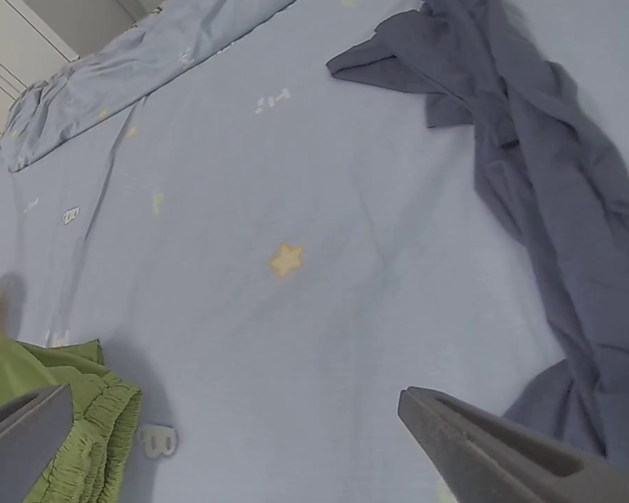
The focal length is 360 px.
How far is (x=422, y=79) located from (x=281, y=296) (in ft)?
0.855

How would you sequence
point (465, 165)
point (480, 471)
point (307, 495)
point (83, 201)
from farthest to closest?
point (83, 201), point (465, 165), point (307, 495), point (480, 471)

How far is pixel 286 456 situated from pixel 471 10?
0.437 m

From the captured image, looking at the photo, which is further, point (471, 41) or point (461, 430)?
point (471, 41)

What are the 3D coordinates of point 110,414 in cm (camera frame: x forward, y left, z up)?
(25.7, 16.4, -14.2)

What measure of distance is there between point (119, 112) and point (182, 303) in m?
0.540

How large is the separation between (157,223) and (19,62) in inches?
51.64

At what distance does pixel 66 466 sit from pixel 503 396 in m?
0.311

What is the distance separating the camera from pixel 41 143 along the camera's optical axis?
0.739 meters

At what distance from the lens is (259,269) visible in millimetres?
333

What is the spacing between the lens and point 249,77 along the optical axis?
0.502 m

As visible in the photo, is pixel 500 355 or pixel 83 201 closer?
pixel 500 355

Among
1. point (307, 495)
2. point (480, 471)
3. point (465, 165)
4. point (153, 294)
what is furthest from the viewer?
point (153, 294)

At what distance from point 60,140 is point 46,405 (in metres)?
0.898

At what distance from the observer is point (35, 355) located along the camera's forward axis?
264 mm

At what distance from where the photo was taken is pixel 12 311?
466 mm

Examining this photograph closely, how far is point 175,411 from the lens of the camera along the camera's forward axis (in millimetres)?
292

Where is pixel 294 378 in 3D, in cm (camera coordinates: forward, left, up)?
(27.4, 1.3, -9.8)

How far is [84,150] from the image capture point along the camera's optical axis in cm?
63.4

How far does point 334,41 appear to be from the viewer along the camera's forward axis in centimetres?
46.2

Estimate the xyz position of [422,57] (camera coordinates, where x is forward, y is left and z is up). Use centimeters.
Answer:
(33.4, -11.6, 19.0)

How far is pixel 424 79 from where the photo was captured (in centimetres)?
34.7

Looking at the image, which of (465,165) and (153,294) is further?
(153,294)
